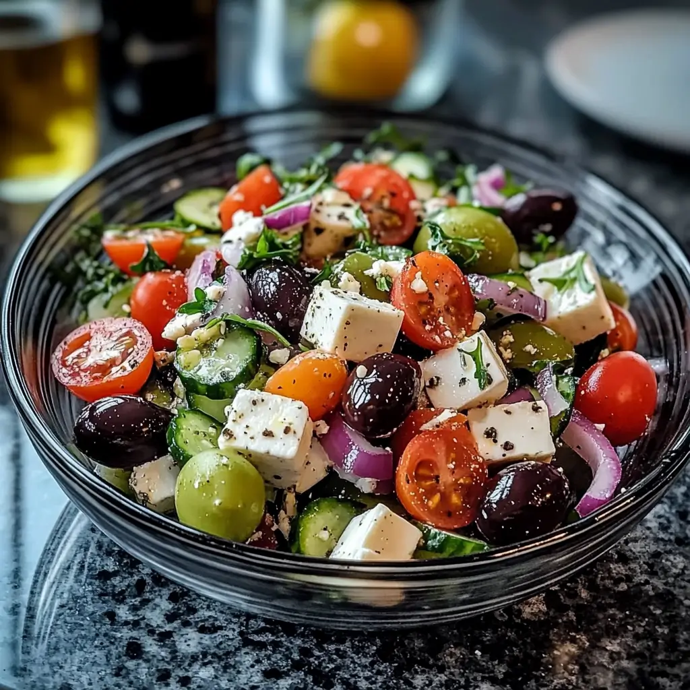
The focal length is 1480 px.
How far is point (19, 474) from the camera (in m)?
0.499
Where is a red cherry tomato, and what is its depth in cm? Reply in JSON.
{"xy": [442, 478], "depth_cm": 43.3}
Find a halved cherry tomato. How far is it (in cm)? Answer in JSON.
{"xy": [104, 358], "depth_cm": 46.8}
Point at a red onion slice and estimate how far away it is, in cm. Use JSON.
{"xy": [596, 461], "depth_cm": 45.7}
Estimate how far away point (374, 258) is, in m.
0.480
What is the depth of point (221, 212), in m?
0.521
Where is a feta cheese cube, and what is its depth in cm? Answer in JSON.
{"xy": [269, 435], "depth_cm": 42.4}
